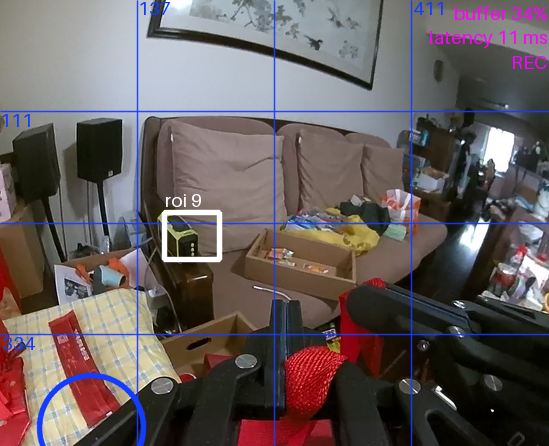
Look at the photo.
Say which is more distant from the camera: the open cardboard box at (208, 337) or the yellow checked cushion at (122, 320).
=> open cardboard box
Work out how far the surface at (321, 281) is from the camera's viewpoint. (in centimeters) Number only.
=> 83.8
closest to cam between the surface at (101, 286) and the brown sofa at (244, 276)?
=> surface at (101, 286)
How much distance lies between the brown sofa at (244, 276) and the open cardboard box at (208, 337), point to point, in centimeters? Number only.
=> 33.6
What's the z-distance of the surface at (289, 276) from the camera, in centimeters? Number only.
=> 85.8
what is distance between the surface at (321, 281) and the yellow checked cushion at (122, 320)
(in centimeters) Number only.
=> 60.5
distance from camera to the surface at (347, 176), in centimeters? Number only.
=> 153.8
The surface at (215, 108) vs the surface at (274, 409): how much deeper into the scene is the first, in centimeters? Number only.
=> 117.8
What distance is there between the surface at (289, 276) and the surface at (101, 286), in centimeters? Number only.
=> 61.7
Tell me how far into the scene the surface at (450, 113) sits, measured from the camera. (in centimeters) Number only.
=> 304.7
